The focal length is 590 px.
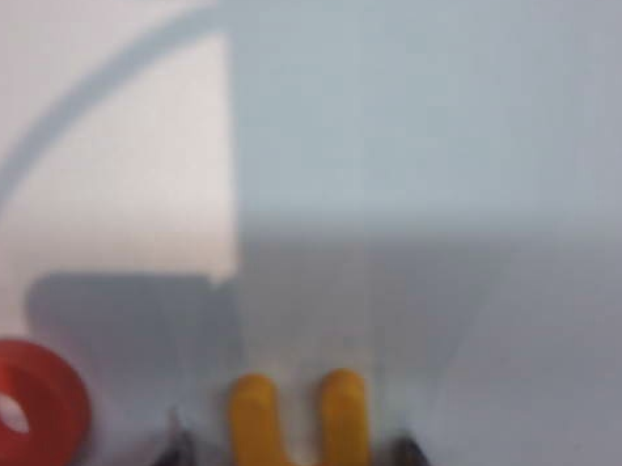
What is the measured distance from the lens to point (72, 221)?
93 mm

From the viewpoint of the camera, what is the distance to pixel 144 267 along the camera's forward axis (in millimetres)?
94

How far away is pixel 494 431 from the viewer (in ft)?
0.322

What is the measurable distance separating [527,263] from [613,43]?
3.3cm

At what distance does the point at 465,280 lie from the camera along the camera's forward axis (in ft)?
0.295

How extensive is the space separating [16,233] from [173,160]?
0.028 m

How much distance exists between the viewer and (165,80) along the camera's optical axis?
0.276 feet

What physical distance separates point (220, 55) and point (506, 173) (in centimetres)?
4.3

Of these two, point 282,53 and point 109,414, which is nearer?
point 282,53

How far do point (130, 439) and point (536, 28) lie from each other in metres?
0.091

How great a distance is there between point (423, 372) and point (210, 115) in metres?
0.052

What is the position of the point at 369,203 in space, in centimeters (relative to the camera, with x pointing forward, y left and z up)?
(8.7, -0.9, 0.4)

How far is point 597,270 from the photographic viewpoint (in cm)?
8.7

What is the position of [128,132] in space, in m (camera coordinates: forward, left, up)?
(0.087, 0.026, 0.014)

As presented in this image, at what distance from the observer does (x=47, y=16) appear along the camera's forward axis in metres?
0.083

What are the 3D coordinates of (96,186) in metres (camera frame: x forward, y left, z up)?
(0.090, 0.032, 0.007)

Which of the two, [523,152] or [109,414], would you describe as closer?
[523,152]

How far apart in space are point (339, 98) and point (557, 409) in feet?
0.200

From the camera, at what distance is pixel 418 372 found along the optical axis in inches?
3.77

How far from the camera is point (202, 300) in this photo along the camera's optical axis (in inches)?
3.74
